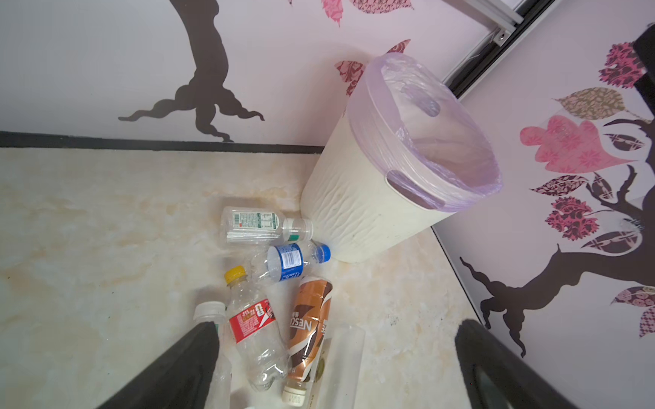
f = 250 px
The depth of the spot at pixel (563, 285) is 55 cm.
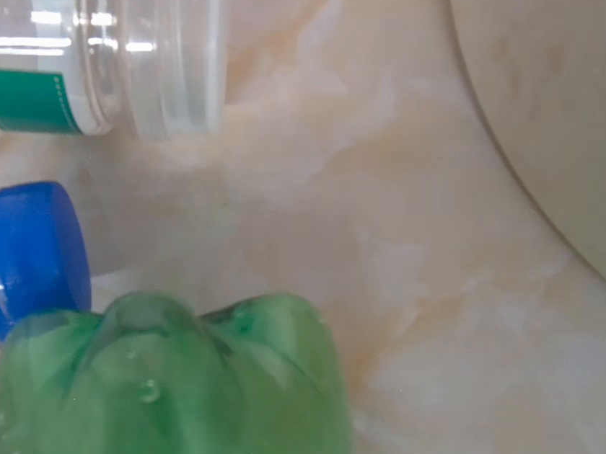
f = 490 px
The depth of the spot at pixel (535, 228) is 14 cm.
